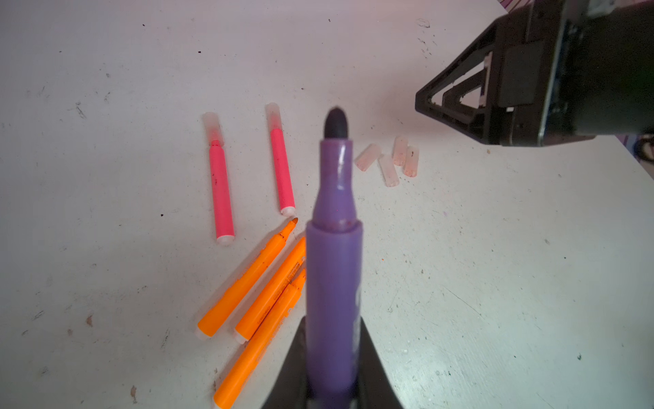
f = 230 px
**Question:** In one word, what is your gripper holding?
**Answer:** Marker

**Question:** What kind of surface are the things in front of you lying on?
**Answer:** They are lying on a white, slightly marked tabletop.

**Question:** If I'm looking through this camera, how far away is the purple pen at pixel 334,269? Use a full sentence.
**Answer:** The purple pen at pixel 334,269 sits 54mm from the camera.

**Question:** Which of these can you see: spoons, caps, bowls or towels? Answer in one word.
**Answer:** Caps

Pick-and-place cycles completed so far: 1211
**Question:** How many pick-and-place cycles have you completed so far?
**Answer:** I have completed 1211 pick-and-place cycles so far.

